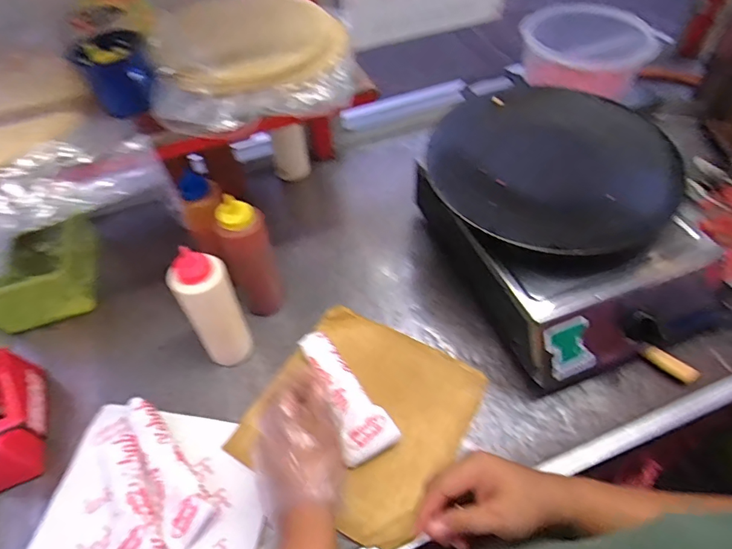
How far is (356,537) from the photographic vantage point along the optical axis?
1.722ft

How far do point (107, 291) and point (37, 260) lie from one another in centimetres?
13.8

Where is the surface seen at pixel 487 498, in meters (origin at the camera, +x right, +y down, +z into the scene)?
(0.111, 0.205, 0.434)

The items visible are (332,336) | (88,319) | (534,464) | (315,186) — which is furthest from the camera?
(315,186)

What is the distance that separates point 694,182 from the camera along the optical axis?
75.6 cm

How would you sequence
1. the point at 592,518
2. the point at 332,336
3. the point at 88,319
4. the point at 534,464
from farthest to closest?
1. the point at 88,319
2. the point at 332,336
3. the point at 534,464
4. the point at 592,518

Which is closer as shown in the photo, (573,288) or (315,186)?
(573,288)

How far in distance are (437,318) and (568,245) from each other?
0.711 feet

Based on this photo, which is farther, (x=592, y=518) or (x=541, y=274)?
(x=541, y=274)

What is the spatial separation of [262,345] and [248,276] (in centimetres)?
10.4

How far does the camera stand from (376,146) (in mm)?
985

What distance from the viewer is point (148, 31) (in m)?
0.55

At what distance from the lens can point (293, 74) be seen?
1.772ft

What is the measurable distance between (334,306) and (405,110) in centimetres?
52.4

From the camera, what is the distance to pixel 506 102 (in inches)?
29.63

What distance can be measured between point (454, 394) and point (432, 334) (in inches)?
3.86

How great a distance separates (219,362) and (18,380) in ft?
0.81

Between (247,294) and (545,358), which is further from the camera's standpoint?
(247,294)

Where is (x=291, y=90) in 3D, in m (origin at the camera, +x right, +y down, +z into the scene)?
(-0.085, -0.210, 0.540)

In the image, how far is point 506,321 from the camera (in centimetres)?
63.4

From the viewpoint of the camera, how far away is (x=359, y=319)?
0.69 meters

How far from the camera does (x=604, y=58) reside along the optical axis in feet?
3.46

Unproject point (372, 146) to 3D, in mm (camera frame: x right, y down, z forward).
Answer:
(13, -265, 981)
